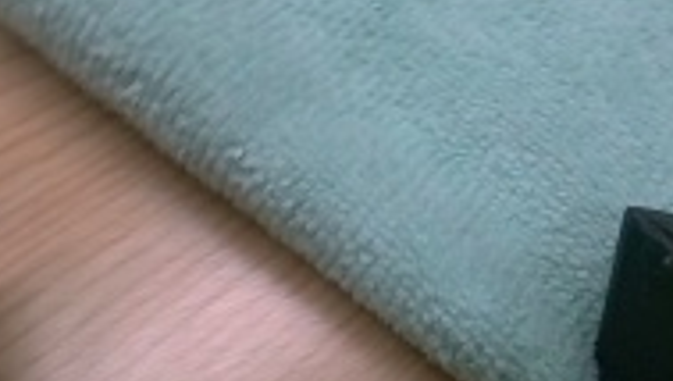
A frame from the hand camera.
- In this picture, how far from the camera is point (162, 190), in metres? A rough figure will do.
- 0.11 m
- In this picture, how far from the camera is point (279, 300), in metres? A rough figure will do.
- 0.10 m
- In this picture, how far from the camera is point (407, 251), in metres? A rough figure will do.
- 0.10 m
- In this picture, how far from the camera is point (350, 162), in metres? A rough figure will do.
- 0.10 m
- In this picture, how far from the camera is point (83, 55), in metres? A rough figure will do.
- 0.10 m
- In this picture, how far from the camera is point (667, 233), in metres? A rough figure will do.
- 0.09 m
